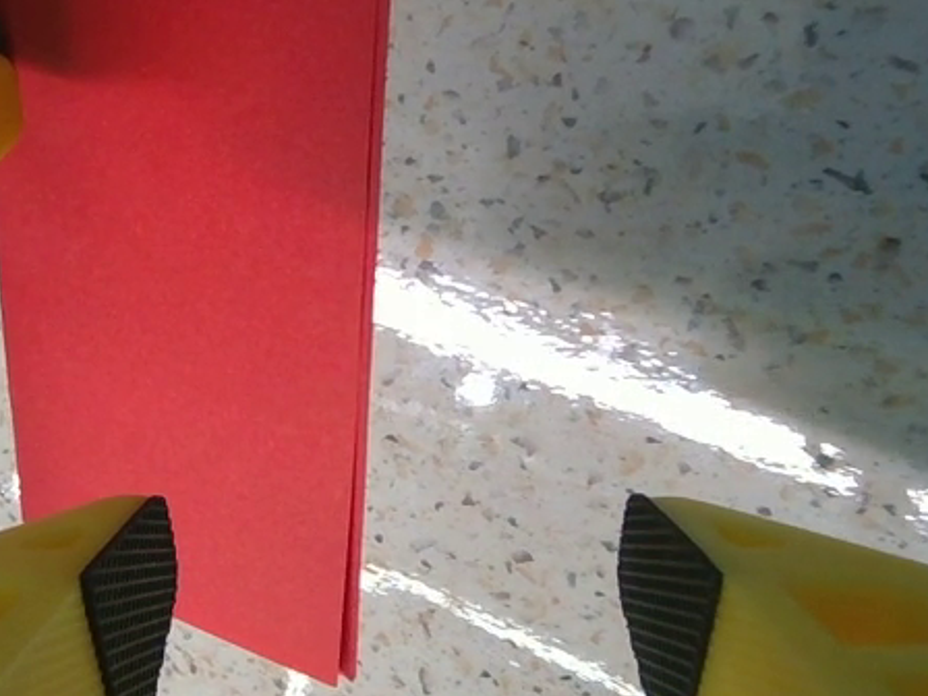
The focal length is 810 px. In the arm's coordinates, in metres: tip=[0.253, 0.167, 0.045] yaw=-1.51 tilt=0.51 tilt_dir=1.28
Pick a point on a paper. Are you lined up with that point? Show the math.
Paper: pixel (187, 146)
Going straight down, the gripper lands at: (515, 393)
Offset right in the picture ≈ -0.062 m
Offset up in the picture ≈ 0.035 m
Picture right, in the arm's axes = (cos(yaw), sin(yaw)) = (cos(-1.51), sin(-1.51)) = (0.061, -0.998)
Picture up, in the arm's axes = (-sin(yaw), cos(yaw)) = (0.998, 0.061)
Move = offset right · picture right + offset up · picture up = -0.062 · (0.061, -0.998) + 0.035 · (0.998, 0.061) = (0.031, 0.064) m
New position = tip + move = (0.253, 0.167) + (0.031, 0.064) = (0.284, 0.231) m
Distance to move = √(0.031² + 0.064²) = 0.071 m
Lined up (within 0.02 m)? 0.071 ≥ 0.02, so no
